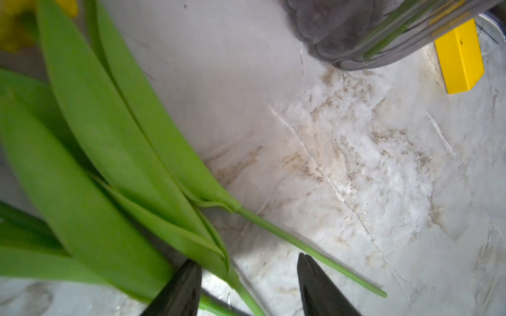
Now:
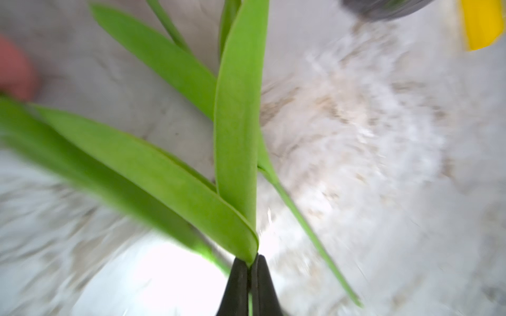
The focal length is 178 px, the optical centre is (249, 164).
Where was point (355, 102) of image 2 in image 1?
[330, 156]
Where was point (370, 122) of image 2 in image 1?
[349, 177]
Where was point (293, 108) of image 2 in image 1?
[256, 171]
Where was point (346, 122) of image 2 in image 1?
[322, 179]
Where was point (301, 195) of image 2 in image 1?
[270, 271]
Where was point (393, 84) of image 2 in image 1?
[373, 134]
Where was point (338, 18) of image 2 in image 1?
[306, 67]
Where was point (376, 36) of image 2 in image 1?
[350, 84]
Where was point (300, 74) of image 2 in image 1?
[263, 132]
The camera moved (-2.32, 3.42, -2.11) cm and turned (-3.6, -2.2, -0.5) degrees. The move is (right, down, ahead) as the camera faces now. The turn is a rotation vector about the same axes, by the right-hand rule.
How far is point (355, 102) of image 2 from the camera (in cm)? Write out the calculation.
In image 1: (330, 156)
Lens distortion: small
Without the rotation = (330, 156) rotated by (3.6, 2.2, 0.5) degrees = (339, 145)
Parallax in y = 145 - 102 = 43 px
Pixels from centre = 145 - 164 = -19 px
Depth = (focal length * move down - pixels from centre * move ahead) / parallax = (178 * 3.42 - (-19) * (-2.11)) / 43 = (608.76 - 40.09) / 43 = 568.67 / 43 = 13.2 cm
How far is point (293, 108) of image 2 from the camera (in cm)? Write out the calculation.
In image 1: (256, 171)
Lens distortion: small
Without the rotation = (256, 171) rotated by (3.6, 2.2, 0.5) degrees = (263, 160)
Parallax in y = 160 - 108 = 52 px
Pixels from centre = 160 - 164 = -4 px
Depth = (focal length * move down - pixels from centre * move ahead) / parallax = (178 * 3.42 - (-4) * (-2.11)) / 52 = (608.76 - 8.44) / 52 = 600.32 / 52 = 11.5 cm
